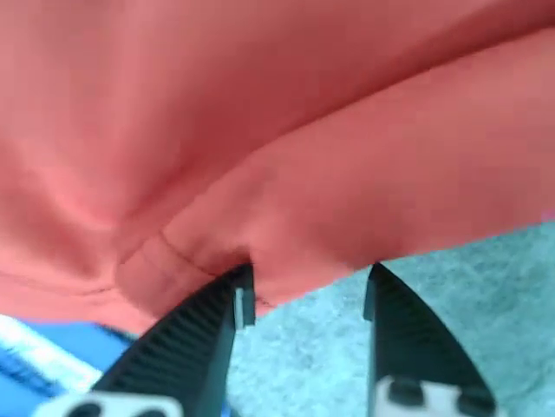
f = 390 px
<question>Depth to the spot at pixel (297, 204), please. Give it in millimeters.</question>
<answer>125 mm, roughly.</answer>
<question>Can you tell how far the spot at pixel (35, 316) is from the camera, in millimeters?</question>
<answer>Depth: 133 mm.</answer>
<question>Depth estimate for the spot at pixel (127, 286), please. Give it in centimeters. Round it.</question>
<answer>The spot at pixel (127, 286) sits about 13 cm away.</answer>
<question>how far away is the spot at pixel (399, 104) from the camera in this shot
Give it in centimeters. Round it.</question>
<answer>The depth is 11 cm.</answer>
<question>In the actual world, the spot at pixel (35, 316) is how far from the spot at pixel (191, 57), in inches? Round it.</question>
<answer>About 4 in apart.</answer>
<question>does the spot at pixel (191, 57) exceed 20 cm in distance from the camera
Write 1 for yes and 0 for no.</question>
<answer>0</answer>
